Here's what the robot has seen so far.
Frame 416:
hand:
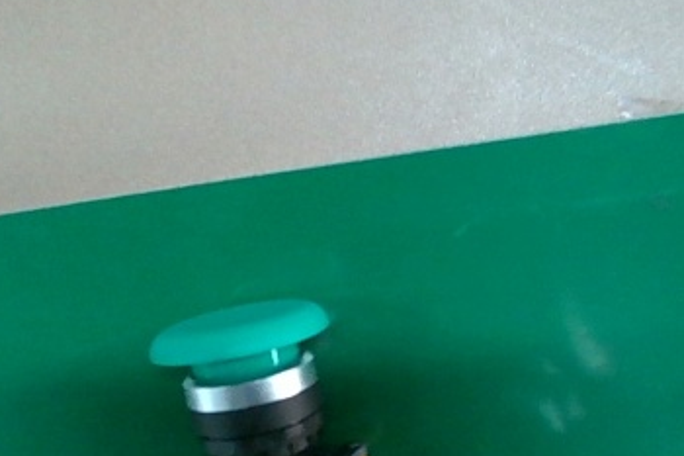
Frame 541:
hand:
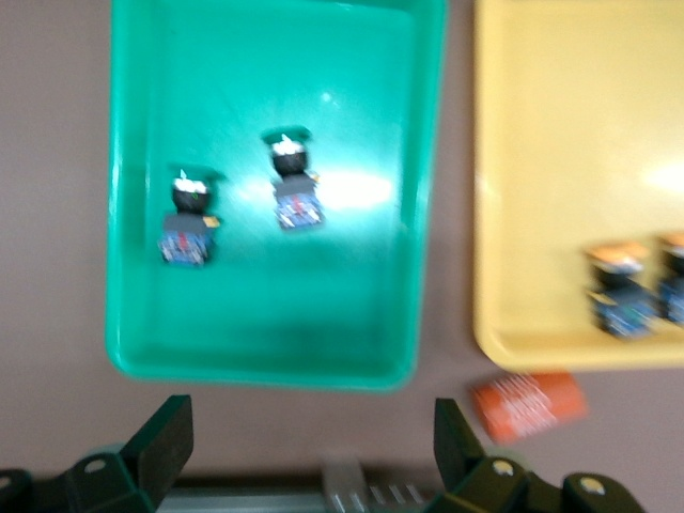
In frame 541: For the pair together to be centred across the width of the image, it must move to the left.
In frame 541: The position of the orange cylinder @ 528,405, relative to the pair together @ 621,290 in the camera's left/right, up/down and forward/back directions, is 8.4 centimeters to the left, 9.6 centimeters down and 0.9 centimeters back.
